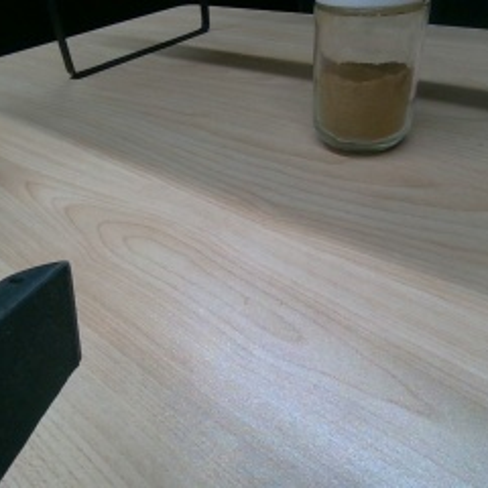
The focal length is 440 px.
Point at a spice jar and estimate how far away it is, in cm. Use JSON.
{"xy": [369, 29], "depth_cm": 32.9}
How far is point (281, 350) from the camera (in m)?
0.226
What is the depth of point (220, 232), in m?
0.308
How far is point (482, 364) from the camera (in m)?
0.212
